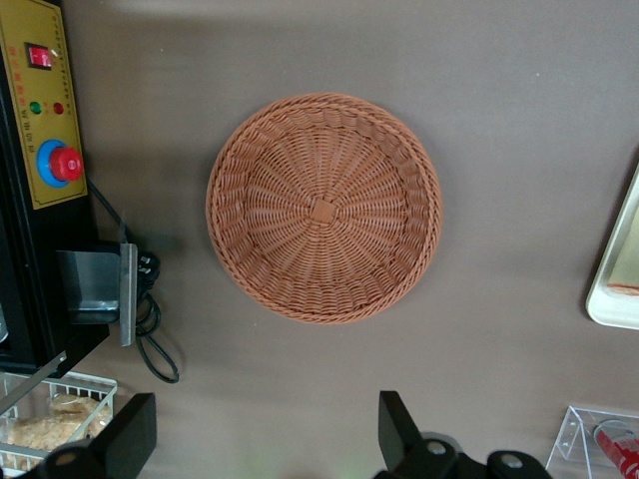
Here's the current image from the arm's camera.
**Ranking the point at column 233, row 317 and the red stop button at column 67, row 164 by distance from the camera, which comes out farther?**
point at column 233, row 317

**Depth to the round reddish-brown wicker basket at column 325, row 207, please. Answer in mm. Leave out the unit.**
519

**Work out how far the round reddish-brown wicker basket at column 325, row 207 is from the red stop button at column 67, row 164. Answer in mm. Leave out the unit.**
324

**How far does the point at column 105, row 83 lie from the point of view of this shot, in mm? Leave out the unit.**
510

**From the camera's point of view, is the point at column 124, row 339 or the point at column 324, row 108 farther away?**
point at column 124, row 339

